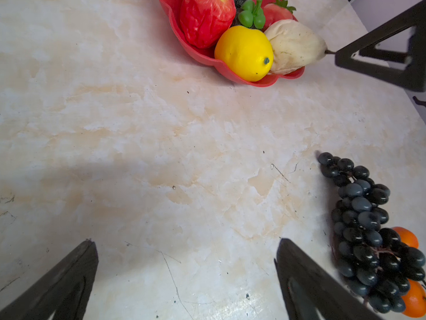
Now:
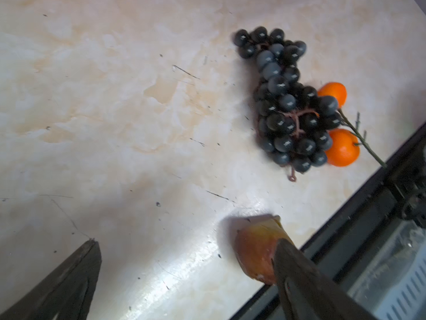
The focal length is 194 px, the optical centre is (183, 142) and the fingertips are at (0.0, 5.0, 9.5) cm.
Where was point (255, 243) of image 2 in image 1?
out of view
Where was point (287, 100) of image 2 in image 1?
[375, 237]
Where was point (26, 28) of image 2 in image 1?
[173, 97]
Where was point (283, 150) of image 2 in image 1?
[366, 283]
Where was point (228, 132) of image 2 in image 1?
[310, 242]
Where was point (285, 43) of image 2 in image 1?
[371, 182]
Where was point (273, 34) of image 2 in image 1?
[360, 170]
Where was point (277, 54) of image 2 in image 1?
[365, 190]
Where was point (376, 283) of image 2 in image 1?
out of view
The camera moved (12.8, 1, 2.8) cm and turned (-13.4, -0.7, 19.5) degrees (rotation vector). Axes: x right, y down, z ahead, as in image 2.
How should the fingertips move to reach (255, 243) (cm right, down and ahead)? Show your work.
Match in image 1: out of view, so can't triangulate
Depth ≈ 16.2 cm
Right of the camera ≈ 6.0 cm
Down from the camera ≈ 7.9 cm
From the fingertips = (right, down, depth) − fingertips = (6.0, 7.9, 16.2) − (0.0, 5.0, 9.5) = (6.0, 2.9, 6.7) cm
Between the fingers? no
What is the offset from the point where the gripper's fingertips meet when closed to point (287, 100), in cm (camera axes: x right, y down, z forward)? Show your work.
Match in image 1: (375, 237)
Lens distortion: small
Corrected for the turn = (375, 237) rotated by (13.4, 0.7, -19.5) degrees = (384, 122)
Disparity in x = 384 − 287 = 97 px
Pixels from centre = 384 − 183 = 201 px
Depth = (focal length × move right − pixels from centre × move ahead) ÷ disparity = (194 × 12.8 − 201 × 2.8) ÷ 97 = (2483.2 − 562.8) ÷ 97 = 1920.4 ÷ 97 = 19.8 cm
Right of the camera ≈ 10.6 cm
Down from the camera ≈ -4.0 cm
From the fingertips = (right, down, depth) − fingertips = (10.6, -4.0, 19.8) − (0.0, 5.0, 9.5) = (10.6, -9.0, 10.3) cm
Between the fingers? no
